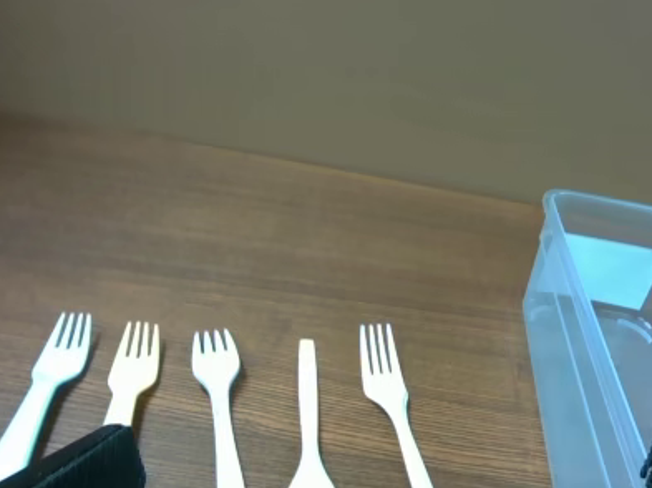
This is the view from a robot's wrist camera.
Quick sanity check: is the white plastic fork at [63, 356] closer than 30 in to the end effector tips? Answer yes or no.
yes

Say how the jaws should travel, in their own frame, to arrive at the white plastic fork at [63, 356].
left: 7.8 in, down: 4.7 in and forward: 7.4 in

